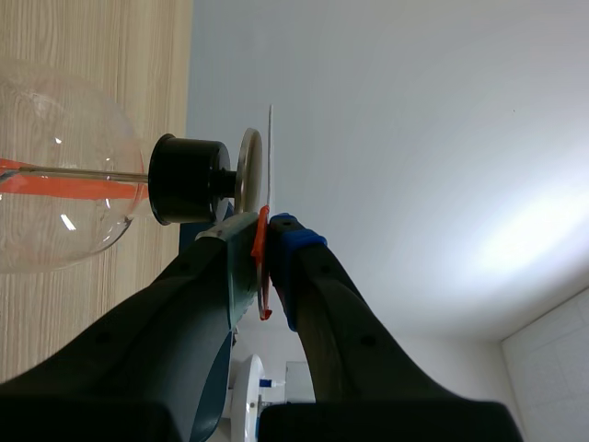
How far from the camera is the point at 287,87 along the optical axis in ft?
3.75

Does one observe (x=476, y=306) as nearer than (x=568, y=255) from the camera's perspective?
No

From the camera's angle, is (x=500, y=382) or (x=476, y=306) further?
(x=500, y=382)

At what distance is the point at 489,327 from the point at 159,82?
2.89 metres

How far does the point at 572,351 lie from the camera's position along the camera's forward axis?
2.17m

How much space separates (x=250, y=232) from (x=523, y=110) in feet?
4.45

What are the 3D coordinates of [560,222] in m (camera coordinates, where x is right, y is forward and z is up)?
(1.192, 1.626, -0.016)

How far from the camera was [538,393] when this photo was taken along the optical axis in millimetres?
2434

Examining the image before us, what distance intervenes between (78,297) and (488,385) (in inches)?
124.29

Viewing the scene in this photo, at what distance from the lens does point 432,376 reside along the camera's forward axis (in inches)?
108.63

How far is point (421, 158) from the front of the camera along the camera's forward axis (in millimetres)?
1372

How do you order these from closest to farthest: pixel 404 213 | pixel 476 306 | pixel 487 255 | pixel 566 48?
1. pixel 566 48
2. pixel 404 213
3. pixel 487 255
4. pixel 476 306

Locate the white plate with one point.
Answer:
(271,157)

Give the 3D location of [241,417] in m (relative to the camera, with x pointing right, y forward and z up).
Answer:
(-0.381, 2.328, -1.295)

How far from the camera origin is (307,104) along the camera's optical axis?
1.20 meters

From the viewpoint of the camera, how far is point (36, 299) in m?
0.24

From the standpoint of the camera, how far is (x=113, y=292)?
33.9 centimetres

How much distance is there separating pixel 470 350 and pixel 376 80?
254.2cm
